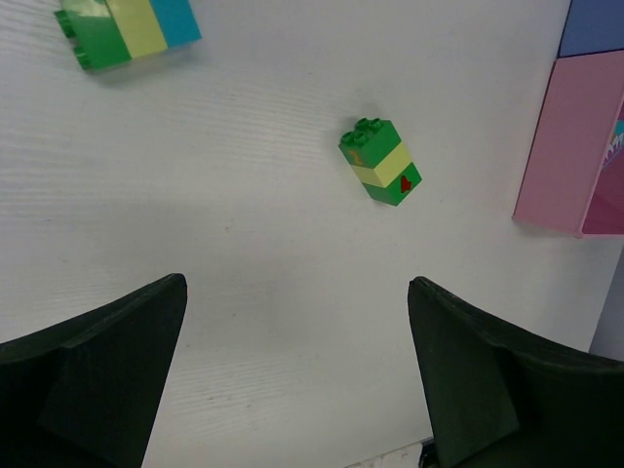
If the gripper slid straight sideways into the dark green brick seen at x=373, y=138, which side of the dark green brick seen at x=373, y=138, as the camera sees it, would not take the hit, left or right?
right
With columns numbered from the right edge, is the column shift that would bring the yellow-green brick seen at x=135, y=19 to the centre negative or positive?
negative
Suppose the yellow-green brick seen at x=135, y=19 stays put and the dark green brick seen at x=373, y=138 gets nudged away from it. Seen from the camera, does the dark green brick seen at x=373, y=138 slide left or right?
right
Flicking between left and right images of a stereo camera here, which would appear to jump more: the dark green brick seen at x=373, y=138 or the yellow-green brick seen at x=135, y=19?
the yellow-green brick
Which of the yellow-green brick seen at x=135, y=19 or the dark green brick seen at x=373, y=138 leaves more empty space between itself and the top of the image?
the dark green brick
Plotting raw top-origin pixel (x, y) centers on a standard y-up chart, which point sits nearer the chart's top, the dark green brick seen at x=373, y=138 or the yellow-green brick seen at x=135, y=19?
the dark green brick
